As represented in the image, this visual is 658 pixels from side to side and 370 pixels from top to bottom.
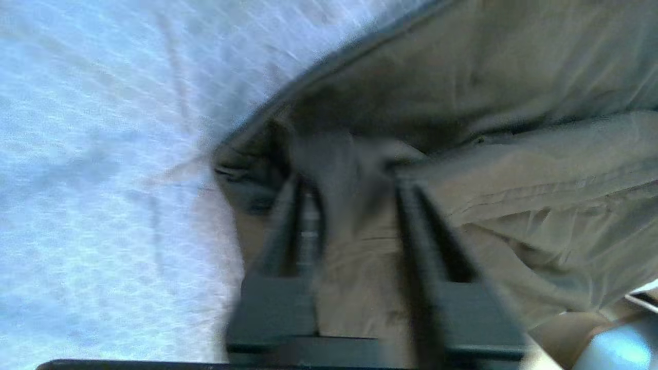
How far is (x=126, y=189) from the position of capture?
0.139 metres

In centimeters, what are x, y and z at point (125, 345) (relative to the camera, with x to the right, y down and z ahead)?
(-10.6, 8.2, 17.3)

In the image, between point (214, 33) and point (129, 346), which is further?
point (129, 346)

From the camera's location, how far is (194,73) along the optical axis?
12.6 cm

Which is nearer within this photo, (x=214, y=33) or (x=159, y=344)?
(x=214, y=33)

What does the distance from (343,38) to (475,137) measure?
95 mm

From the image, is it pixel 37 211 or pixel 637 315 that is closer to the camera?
pixel 37 211

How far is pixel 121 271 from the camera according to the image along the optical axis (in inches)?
6.06

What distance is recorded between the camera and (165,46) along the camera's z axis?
0.118m

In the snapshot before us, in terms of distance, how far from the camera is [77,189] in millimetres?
133

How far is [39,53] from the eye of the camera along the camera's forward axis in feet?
0.362

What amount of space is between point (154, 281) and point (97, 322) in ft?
0.113

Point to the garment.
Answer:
(514, 169)

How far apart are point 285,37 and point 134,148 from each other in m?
0.074

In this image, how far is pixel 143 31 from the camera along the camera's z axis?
11.4 centimetres

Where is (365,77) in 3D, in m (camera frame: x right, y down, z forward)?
(0.016, -0.048, 0.145)

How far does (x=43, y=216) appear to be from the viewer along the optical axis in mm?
134

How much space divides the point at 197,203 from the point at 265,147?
4.4 centimetres
